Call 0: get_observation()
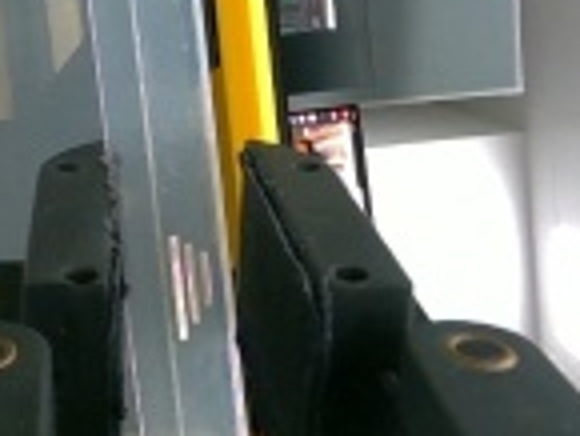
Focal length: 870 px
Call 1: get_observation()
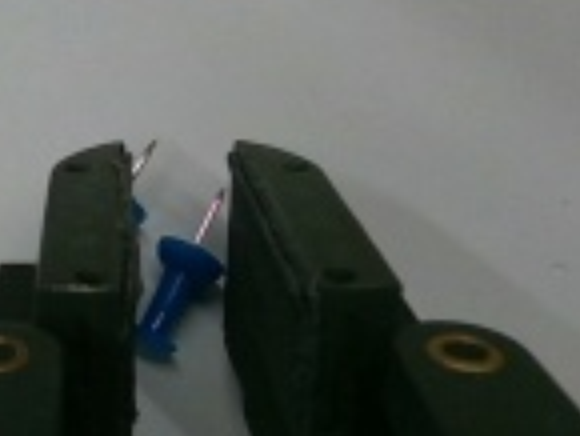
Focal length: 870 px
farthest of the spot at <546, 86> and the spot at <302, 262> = the spot at <546, 86>
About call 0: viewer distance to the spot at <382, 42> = 6.4 ft
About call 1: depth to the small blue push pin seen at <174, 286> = 0.3 ft
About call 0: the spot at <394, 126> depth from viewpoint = 11.5 ft
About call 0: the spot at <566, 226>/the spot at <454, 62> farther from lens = the spot at <566, 226>
